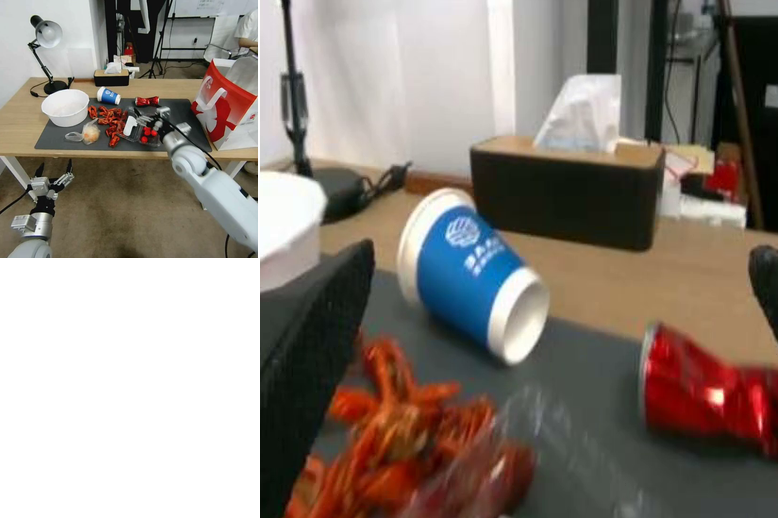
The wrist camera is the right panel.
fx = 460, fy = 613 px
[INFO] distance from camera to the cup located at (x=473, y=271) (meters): 0.360
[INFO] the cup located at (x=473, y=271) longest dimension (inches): 5.2
